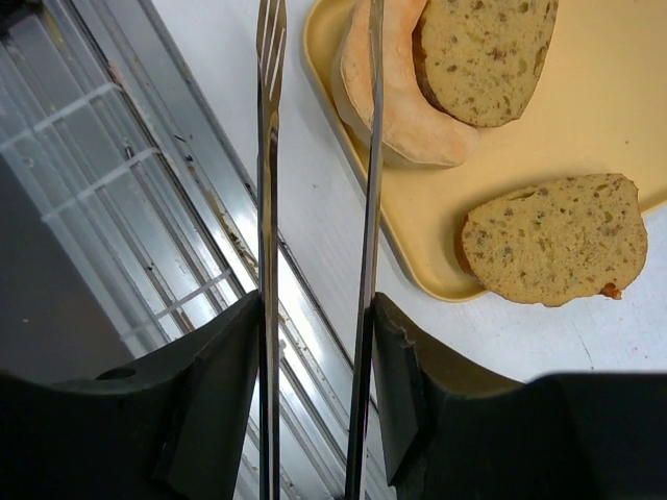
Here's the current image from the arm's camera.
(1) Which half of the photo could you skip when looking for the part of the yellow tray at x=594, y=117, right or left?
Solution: left
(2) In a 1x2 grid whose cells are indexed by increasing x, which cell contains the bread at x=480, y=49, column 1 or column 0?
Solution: column 1
